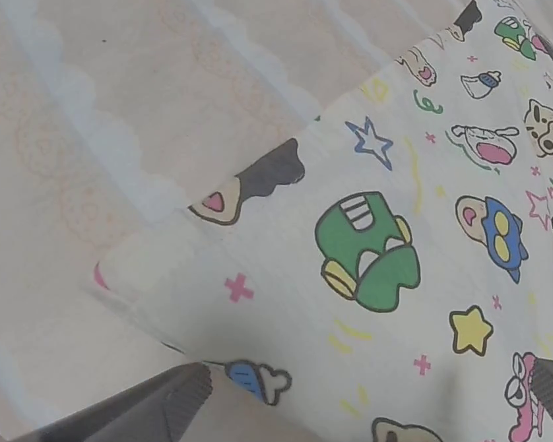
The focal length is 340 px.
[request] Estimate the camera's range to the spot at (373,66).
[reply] It's roughly 18.0 centimetres from the lens.
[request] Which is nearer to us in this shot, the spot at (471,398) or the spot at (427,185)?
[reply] Looks like the spot at (471,398).
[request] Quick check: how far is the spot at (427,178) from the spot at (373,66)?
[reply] It's about 7.8 centimetres.
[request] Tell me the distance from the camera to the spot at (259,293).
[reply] Depth: 11.2 centimetres.
